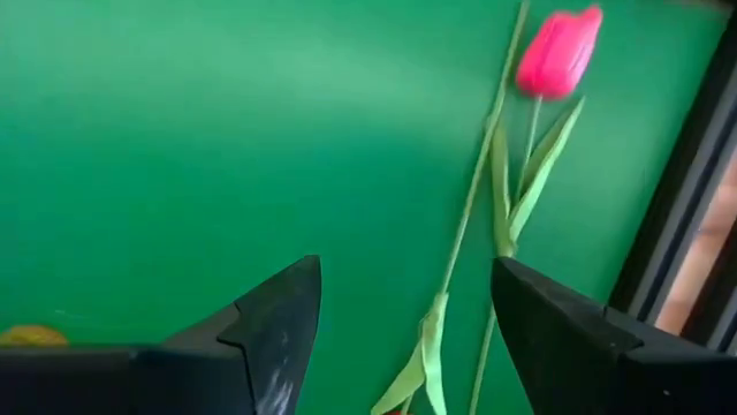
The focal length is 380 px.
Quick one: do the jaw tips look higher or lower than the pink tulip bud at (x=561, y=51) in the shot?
The jaw tips are lower in the shot.

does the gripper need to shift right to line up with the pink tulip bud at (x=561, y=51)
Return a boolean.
true

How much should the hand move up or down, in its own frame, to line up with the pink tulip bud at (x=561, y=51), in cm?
It's 6.6 centimeters up in the gripper's frame.

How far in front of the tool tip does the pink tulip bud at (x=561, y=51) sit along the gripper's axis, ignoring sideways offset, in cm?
12.0 centimeters along the approach axis.

